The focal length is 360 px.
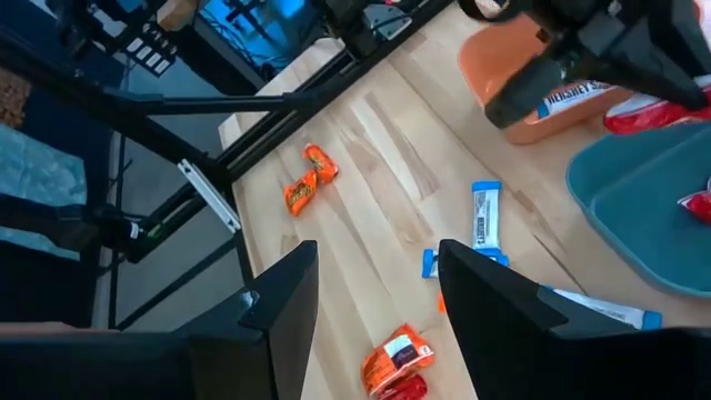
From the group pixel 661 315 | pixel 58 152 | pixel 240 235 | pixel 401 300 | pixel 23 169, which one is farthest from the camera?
pixel 58 152

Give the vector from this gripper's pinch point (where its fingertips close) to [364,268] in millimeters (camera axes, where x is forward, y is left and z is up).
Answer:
(366, -4, -73)

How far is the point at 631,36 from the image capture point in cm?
20.0

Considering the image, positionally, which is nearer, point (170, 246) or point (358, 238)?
point (358, 238)

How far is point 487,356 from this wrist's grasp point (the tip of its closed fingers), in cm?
3.9

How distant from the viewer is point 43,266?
220.8 centimetres

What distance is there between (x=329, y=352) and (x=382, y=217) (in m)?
0.19

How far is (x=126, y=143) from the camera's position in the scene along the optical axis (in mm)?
3203

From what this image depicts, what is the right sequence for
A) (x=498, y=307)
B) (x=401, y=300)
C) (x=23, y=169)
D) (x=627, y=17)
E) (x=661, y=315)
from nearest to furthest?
(x=498, y=307) → (x=627, y=17) → (x=661, y=315) → (x=401, y=300) → (x=23, y=169)

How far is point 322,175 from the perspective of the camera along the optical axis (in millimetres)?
570

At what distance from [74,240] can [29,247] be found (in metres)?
2.13

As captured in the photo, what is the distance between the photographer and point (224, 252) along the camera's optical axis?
1.90 meters

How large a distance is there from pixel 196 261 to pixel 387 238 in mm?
1810

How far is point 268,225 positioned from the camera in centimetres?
60.3

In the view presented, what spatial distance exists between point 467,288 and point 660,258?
0.34 meters

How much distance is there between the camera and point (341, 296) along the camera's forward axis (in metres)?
0.48

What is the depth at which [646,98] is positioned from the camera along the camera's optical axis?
238 millimetres

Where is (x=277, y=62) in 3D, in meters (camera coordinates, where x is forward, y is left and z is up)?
(1.869, 0.400, 0.709)

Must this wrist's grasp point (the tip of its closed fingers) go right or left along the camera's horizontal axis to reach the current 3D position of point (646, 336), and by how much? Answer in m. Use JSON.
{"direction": "right", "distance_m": 0.025}

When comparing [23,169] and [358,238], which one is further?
[23,169]

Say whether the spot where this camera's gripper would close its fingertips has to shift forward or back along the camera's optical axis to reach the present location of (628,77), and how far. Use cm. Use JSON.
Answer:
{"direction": "forward", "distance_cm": 10.9}

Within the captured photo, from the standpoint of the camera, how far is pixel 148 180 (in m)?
2.67

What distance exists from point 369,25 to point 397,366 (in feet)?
1.70

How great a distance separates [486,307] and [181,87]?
2631 millimetres

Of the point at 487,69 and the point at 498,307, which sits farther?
the point at 487,69

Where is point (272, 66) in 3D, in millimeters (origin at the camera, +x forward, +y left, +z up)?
(1845, 418, 683)

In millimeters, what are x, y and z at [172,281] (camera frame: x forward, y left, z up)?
(2048, 1037, -473)
